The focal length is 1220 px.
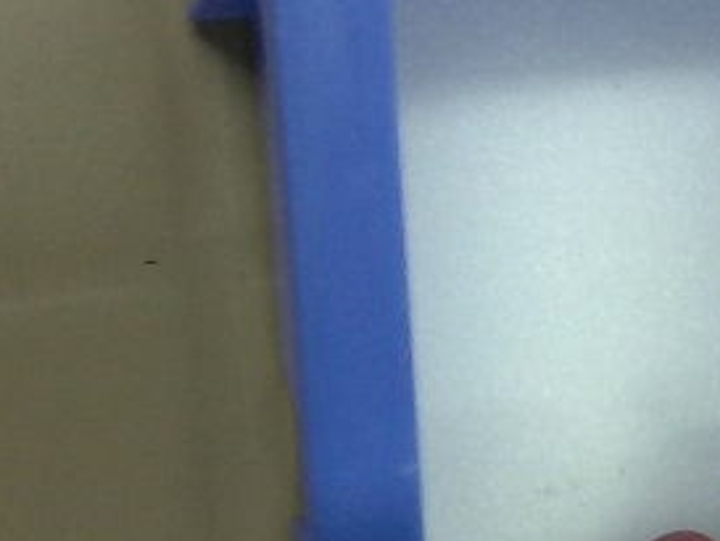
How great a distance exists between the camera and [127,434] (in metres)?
0.254

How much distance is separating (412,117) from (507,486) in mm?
84

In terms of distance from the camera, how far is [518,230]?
26.1 centimetres

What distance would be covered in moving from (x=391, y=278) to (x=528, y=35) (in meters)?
0.150

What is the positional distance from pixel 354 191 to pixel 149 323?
0.473 ft

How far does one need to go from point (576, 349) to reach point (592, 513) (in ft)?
0.126

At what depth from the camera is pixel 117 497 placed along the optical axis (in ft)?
0.837

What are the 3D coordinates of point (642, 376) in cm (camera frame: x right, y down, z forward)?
(6.3, 2.4, 27.1)

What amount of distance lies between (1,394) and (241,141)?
0.070 m

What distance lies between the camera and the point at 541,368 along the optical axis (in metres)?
0.266

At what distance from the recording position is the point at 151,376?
0.254 metres

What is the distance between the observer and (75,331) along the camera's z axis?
250 millimetres

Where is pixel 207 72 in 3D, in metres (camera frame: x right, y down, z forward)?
(-0.031, -0.040, 0.250)

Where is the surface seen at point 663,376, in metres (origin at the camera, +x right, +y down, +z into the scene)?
(0.068, 0.024, 0.272)

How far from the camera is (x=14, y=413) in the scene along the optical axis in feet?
0.819

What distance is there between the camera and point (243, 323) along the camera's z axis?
0.840ft

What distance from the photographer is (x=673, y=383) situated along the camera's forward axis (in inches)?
10.74

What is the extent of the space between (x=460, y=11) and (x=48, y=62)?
0.273 feet
